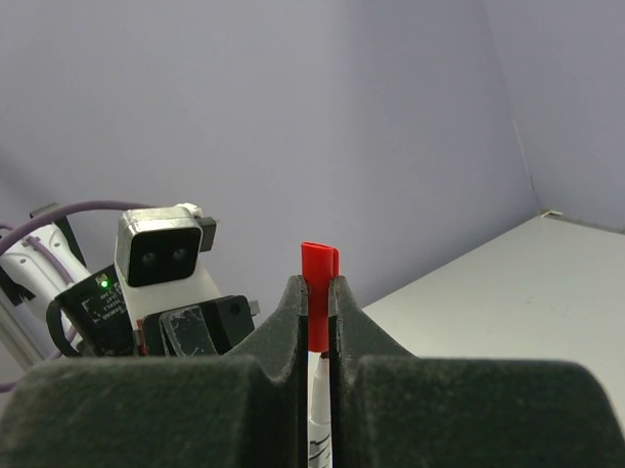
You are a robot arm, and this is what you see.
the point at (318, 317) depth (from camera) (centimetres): 12.6
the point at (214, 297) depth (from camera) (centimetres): 25.5
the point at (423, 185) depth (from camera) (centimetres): 80.5
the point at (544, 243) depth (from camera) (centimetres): 72.3
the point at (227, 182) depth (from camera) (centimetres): 72.9
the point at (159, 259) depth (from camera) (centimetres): 23.7
